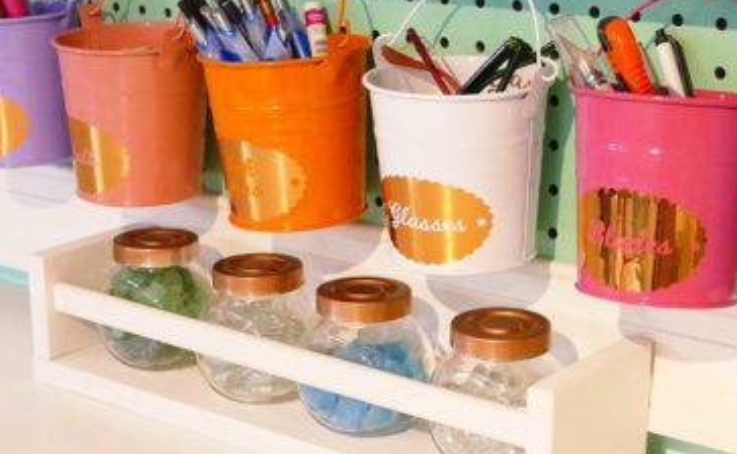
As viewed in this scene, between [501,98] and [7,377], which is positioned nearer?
[501,98]

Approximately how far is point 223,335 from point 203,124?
22 cm

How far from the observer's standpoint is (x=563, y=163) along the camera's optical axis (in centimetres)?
114

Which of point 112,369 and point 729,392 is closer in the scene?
point 729,392

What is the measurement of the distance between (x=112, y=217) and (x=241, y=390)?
1.10 feet

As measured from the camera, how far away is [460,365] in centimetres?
107

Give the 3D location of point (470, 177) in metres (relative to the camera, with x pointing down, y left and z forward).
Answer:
(-0.03, -0.07, 1.03)

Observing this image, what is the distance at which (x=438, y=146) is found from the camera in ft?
3.37

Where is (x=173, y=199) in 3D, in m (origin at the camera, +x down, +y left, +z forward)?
(-0.02, 0.16, 1.26)

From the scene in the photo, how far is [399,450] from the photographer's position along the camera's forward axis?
1096mm

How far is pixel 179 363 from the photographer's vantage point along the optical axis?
4.15 ft

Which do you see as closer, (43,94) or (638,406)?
(638,406)

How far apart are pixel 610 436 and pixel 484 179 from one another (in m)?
0.20

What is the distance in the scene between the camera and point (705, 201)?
0.96 m

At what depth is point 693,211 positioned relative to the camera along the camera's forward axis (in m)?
0.96

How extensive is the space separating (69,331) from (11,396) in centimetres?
8

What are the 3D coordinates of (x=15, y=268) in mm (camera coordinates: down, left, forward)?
(43, 367, 1563)

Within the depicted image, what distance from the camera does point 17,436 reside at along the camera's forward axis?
1.18m

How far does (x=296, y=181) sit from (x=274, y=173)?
2 cm

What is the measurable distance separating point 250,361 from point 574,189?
28 centimetres

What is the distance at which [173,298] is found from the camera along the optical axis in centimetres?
125
